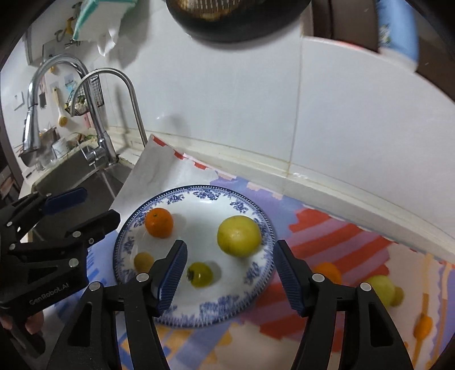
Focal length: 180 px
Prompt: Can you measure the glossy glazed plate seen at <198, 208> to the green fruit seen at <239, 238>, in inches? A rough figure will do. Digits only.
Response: 4

